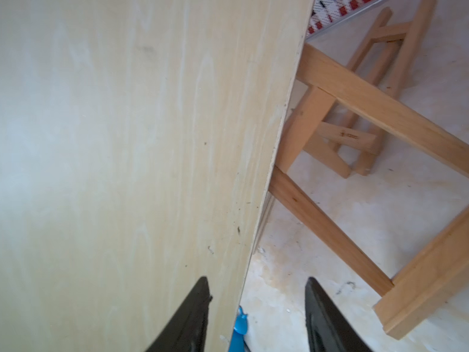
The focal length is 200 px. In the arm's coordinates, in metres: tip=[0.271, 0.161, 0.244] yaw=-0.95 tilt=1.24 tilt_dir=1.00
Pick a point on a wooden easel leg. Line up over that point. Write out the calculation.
Wooden easel leg: at (467, 259)
Spot straight below the gripper: (391, 311)
Error right in the picture ≈ 0.072 m
Error up in the picture ≈ 0.031 m
Picture right, in the arm's axes = (cos(yaw), sin(yaw)) = (cos(-0.95), sin(-0.95)) = (0.582, -0.813)
Picture up, in the arm's axes = (-sin(yaw), cos(yaw)) = (0.813, 0.582)
Move = error right × picture right + error up × picture up = 0.072 × (0.582, -0.813) + 0.031 × (0.813, 0.582) = (0.067, -0.040) m
Target = tip + move = (0.271, 0.161) + (0.067, -0.040) = (0.338, 0.121) m
Length of the move = √(0.067² + (-0.040)²) = 0.078 m
Already lined up (within 0.02 m)? 0.078 ≥ 0.02, so no
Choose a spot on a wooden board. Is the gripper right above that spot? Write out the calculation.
Wooden board: at (126, 101)
Spot straight below the gripper: (391, 311)
Error right in the picture ≈ -0.027 m
Error up in the picture ≈ 0.087 m
Picture right, in the arm's axes = (cos(yaw), sin(yaw)) = (cos(-0.95), sin(-0.95)) = (0.582, -0.813)
Picture up, in the arm's axes = (-sin(yaw), cos(yaw)) = (0.813, 0.582)
Move = error right × picture right + error up × picture up = -0.027 × (0.582, -0.813) + 0.087 × (0.813, 0.582) = (0.055, 0.073) m
Target = tip + move = (0.271, 0.161) + (0.055, 0.073) = (0.326, 0.234) m
Length of the move = √(0.055² + 0.073²) = 0.091 m
Lined up (within 0.02 m)? 0.091 ≥ 0.02, so no
